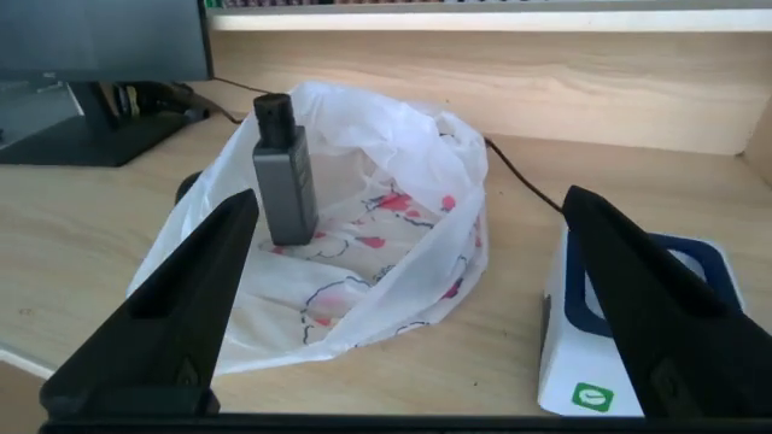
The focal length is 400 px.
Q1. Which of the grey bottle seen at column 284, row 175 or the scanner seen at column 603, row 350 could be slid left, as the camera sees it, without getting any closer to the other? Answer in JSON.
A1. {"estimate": "the grey bottle"}

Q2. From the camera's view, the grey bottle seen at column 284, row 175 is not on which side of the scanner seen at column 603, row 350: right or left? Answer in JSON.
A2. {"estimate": "right"}

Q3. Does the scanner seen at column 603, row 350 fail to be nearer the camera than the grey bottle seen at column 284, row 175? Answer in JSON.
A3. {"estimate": "no"}

